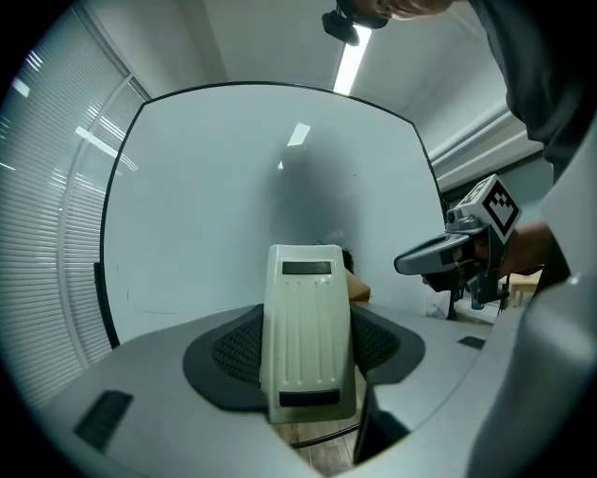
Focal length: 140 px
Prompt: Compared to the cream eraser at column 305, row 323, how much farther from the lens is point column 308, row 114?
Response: 295 millimetres.

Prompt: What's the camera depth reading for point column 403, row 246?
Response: Looks like 385 millimetres.

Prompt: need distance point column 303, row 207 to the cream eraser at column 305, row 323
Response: About 287 millimetres, straight-line.

